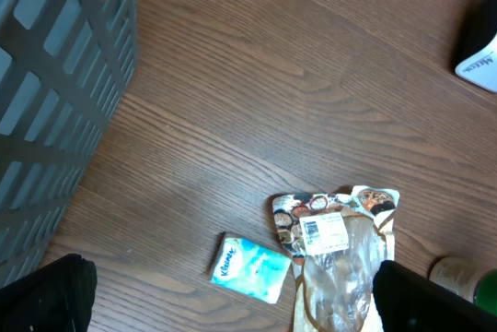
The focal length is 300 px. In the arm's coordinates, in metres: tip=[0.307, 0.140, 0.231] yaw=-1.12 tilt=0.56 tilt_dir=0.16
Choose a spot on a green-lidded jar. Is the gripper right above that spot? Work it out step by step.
Green-lidded jar: at (491, 287)
Where the gripper would land: (191, 214)
Error right in the picture ≈ 0.305 m
Error up in the picture ≈ -0.071 m
Picture right, in the arm's axes = (cos(yaw), sin(yaw)) = (cos(-1.12), sin(-1.12)) = (0.436, -0.900)
Picture up, in the arm's axes = (-sin(yaw), cos(yaw)) = (0.900, 0.436)
Move = error right * picture right + error up * picture up = 0.305 * (0.436, -0.900) + (-0.071) * (0.900, 0.436) = (0.069, -0.305) m
Goal = tip + move = (0.307, 0.140) + (0.069, -0.305) = (0.376, -0.165) m
Distance to move = sqrt(0.069^2 + (-0.305)^2) = 0.313 m
Lined up (within 0.02 m)? 0.313 >= 0.02, so no
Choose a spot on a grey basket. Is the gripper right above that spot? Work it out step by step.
Grey basket: at (37, 55)
Where the gripper would land: (191, 214)
Error right in the picture ≈ -0.076 m
Error up in the picture ≈ 0.081 m
Picture right, in the arm's axes = (cos(yaw), sin(yaw)) = (cos(-1.12), sin(-1.12)) = (0.436, -0.900)
Picture up, in the arm's axes = (-sin(yaw), cos(yaw)) = (0.900, 0.436)
Move = error right * picture right + error up * picture up = -0.076 * (0.436, -0.900) + 0.081 * (0.900, 0.436) = (0.040, 0.104) m
Goal = tip + move = (0.307, 0.140) + (0.040, 0.104) = (0.347, 0.244) m
Distance to move = sqrt(0.040^2 + 0.104^2) = 0.111 m
Lined up (within 0.02 m)? 0.111 >= 0.02, so no
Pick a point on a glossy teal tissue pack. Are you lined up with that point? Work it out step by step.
Glossy teal tissue pack: at (249, 267)
Where the gripper would land: (191, 214)
Error right in the picture ≈ 0.060 m
Error up in the picture ≈ -0.053 m
Picture right, in the arm's axes = (cos(yaw), sin(yaw)) = (cos(-1.12), sin(-1.12)) = (0.436, -0.900)
Picture up, in the arm's axes = (-sin(yaw), cos(yaw)) = (0.900, 0.436)
Move = error right * picture right + error up * picture up = 0.060 * (0.436, -0.900) + (-0.053) * (0.900, 0.436) = (-0.022, -0.077) m
Goal = tip + move = (0.307, 0.140) + (-0.022, -0.077) = (0.285, 0.063) m
Distance to move = sqrt((-0.022)^2 + (-0.077)^2) = 0.080 m
Lined up (within 0.02 m)? 0.080 >= 0.02, so no
